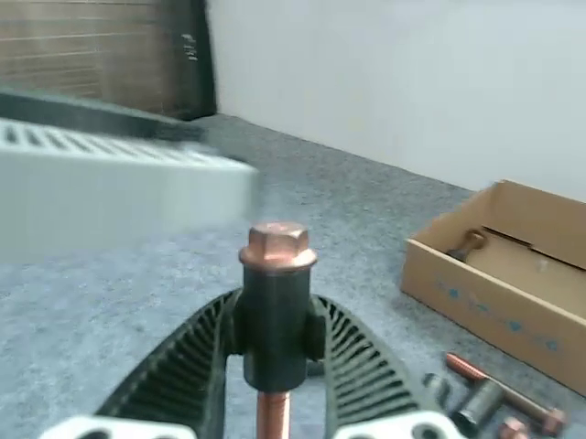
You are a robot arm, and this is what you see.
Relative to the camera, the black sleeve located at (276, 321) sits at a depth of 10.6 centimeters.
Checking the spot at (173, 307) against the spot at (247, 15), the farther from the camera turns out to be the spot at (247, 15).
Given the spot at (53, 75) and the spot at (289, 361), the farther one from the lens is the spot at (53, 75).
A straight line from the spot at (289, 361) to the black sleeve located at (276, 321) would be 1.3 centimeters long.
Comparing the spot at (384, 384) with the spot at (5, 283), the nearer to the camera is the spot at (384, 384).
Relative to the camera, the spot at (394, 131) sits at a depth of 54.5 centimeters.
